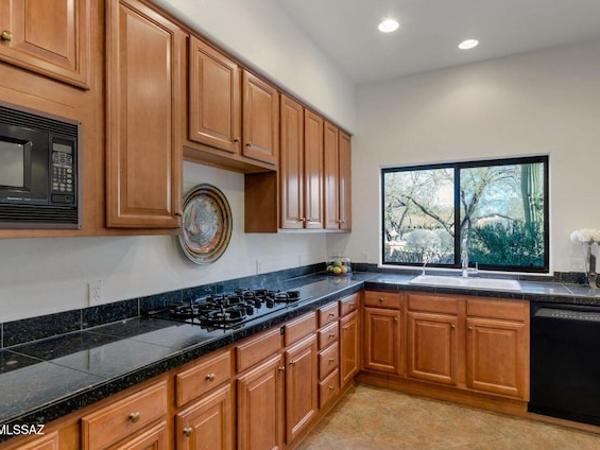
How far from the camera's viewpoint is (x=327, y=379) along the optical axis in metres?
2.75

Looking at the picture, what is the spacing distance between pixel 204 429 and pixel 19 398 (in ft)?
2.61

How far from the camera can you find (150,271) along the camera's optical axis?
2105mm

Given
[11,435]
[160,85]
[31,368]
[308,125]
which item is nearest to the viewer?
[11,435]

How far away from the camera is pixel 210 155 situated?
2.19 metres

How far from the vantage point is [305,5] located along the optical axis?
268 centimetres

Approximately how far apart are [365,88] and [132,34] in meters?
2.96

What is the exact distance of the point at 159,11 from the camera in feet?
5.86

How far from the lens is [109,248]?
6.19 ft

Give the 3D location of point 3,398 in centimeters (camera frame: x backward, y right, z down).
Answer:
(-102, -84, 49)

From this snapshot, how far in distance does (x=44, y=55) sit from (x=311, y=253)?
9.63 ft

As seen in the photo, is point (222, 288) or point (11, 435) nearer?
point (11, 435)

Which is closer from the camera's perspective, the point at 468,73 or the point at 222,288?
the point at 222,288

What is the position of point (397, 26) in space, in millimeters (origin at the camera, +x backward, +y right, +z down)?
(-2939, 777, -1587)

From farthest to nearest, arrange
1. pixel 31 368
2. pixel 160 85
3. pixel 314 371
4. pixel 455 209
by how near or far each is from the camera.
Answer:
pixel 455 209 > pixel 314 371 > pixel 160 85 > pixel 31 368

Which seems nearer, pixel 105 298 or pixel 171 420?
pixel 171 420

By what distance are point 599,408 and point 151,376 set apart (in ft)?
10.1

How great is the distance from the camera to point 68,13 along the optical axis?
138 cm

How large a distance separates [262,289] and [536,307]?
210 cm

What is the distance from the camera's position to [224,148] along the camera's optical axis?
2191mm

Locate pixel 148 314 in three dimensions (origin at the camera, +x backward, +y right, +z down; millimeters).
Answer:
(-2010, -839, 496)

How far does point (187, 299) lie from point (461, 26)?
295 centimetres

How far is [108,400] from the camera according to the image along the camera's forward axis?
1.19m
